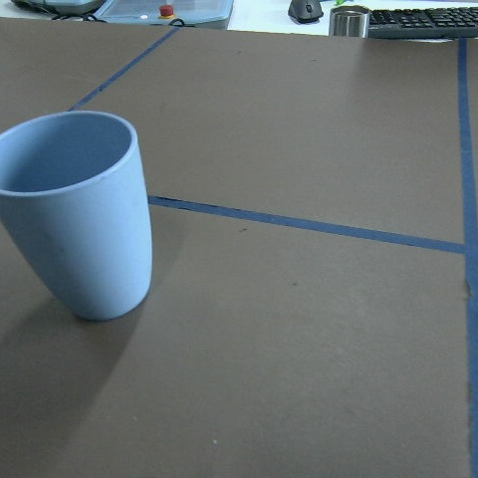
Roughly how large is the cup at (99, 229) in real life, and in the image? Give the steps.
Real span ≈ 12.2 cm
Opposite edges: (34, 119), (141, 300)
Span in the image = √((141 − 34)² + (300 − 119)²) = 210 px
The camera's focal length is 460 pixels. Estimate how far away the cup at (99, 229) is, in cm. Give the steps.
Distance from the camera = focal length × real span / span in the image = 460 × 12.2 / 210 = 26.7 cm
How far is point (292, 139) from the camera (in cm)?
44.2
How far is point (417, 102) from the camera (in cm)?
49.0
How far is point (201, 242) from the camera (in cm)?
33.7
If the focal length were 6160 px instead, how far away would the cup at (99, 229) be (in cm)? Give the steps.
Distance from the camera = focal length × real span / span in the image = 6160 × 12.2 / 210 = 357.9 cm
